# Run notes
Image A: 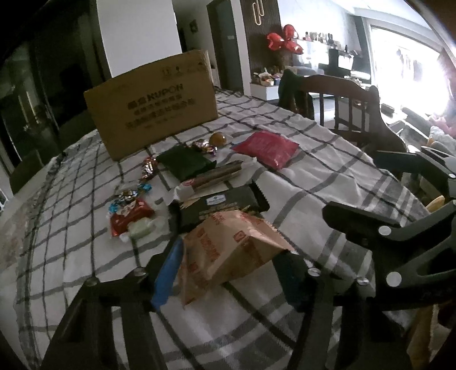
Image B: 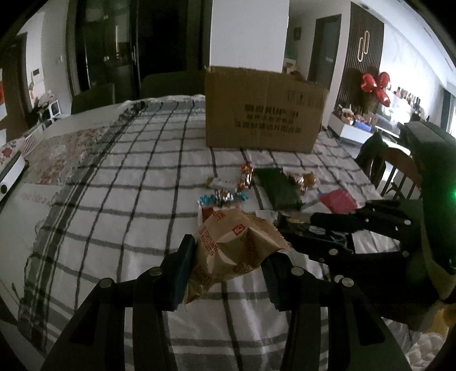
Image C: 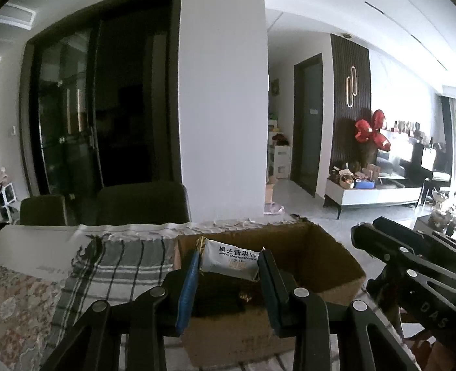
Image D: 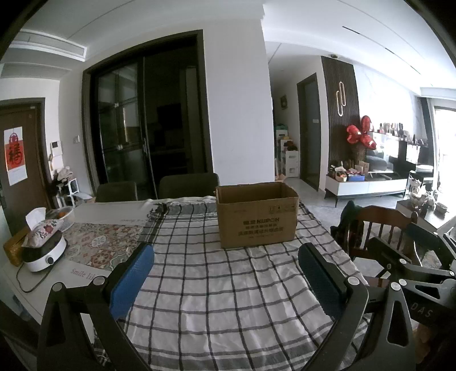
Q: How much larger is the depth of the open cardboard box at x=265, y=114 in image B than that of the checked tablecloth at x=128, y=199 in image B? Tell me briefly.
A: Roughly 0.050 m farther from the camera.
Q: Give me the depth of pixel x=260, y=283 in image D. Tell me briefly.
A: About 0.362 m.
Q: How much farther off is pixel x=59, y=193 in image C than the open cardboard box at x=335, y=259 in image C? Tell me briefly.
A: It's 1.099 m farther away.
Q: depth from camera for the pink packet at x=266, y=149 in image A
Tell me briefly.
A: 0.206 m from the camera.
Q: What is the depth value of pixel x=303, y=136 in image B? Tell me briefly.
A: The depth is 0.314 m.
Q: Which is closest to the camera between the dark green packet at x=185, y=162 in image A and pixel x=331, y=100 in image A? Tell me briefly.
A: The dark green packet at x=185, y=162 in image A is nearer.
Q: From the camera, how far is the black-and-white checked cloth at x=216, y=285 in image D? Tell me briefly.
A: Roughly 0.369 m from the viewpoint.
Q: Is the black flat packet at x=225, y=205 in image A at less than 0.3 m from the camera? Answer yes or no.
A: yes
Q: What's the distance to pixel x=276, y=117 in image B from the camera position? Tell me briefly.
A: 0.284 m or so.
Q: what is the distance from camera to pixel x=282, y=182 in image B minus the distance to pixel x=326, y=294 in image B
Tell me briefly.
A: It's 0.200 m deeper.
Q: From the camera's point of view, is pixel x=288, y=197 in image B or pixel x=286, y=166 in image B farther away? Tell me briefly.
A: The farther one is pixel x=286, y=166 in image B.
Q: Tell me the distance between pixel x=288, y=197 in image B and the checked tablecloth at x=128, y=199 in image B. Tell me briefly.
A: My estimate is 0.232 m.
